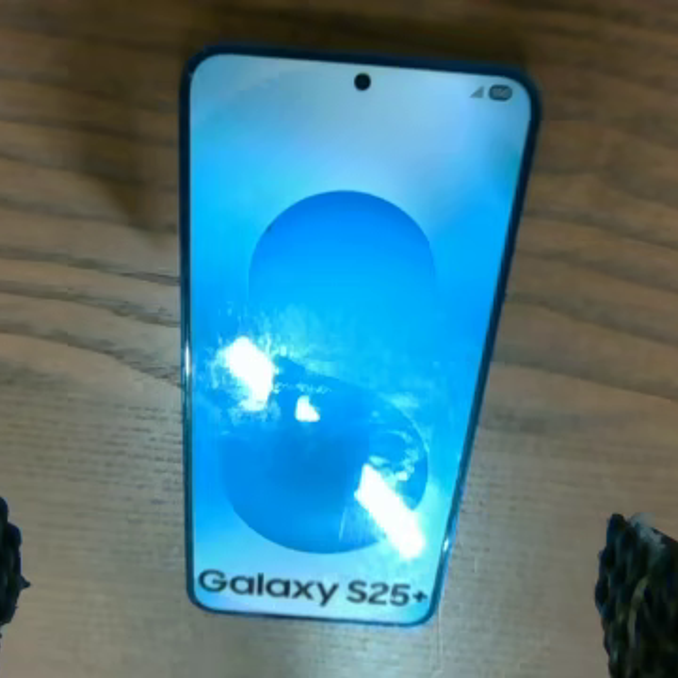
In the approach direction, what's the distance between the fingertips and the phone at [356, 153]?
6.3 cm

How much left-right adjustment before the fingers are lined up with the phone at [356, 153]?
1.0 cm to the right

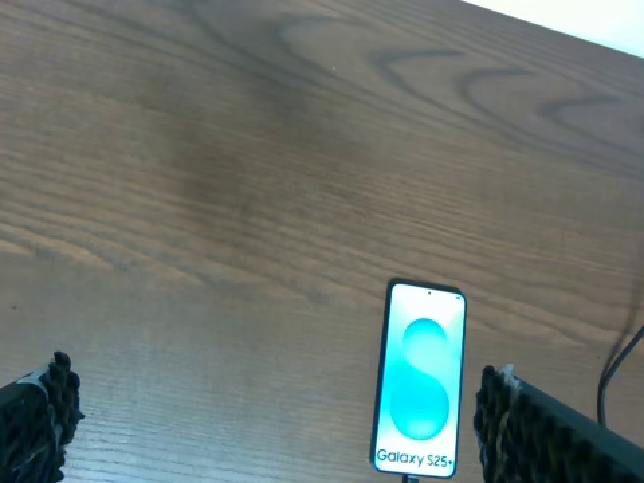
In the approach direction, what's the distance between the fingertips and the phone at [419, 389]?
21.1 cm

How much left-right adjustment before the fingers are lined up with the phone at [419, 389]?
11.9 cm to the right

